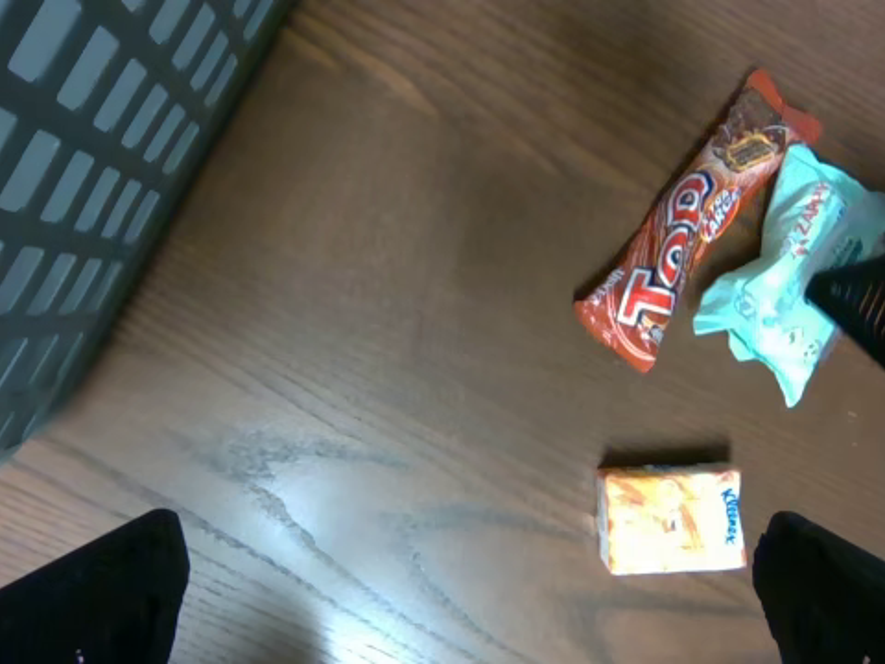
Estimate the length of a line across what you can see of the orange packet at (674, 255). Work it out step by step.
Actual size ≈ 16.6 cm
Edge pixels: (606, 344), (787, 108)
Size in the image = sqrt((787 - 606)^2 + (344 - 108)^2) = 297 px
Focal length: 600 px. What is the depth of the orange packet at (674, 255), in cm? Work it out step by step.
Depth = focal length * actual size / size in the image = 600 * 16.6 / 297 = 33.5 cm
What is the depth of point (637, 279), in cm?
31.3
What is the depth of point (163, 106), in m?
0.239
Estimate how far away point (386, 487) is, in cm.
32.7
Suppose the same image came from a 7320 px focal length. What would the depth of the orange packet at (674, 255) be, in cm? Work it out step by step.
Depth = focal length * actual size / size in the image = 7320 * 16.6 / 297 = 409.1 cm
